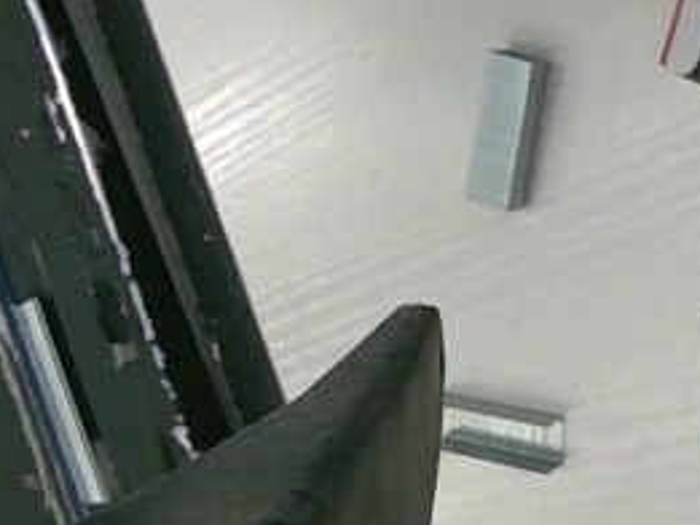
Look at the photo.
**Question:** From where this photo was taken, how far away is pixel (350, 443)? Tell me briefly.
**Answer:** Close to 3.9 in.

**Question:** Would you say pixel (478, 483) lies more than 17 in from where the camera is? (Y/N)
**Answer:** N

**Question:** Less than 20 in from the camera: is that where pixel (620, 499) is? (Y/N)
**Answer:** Y

